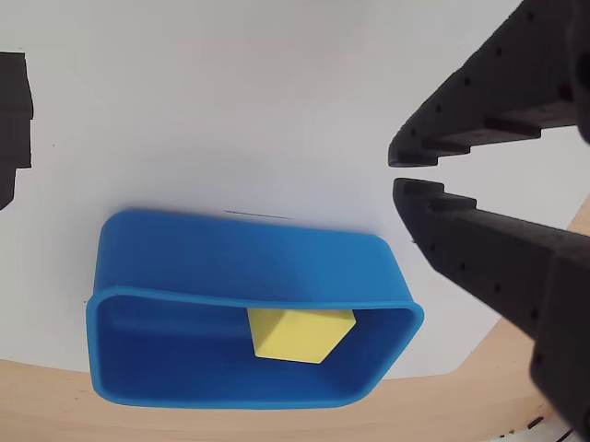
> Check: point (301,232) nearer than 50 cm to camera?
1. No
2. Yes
2.
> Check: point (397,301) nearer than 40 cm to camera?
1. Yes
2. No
1.
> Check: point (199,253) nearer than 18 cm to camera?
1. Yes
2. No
2.
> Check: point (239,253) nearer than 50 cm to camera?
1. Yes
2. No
1.
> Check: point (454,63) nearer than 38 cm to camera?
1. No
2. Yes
2.
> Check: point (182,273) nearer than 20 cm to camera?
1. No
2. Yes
1.
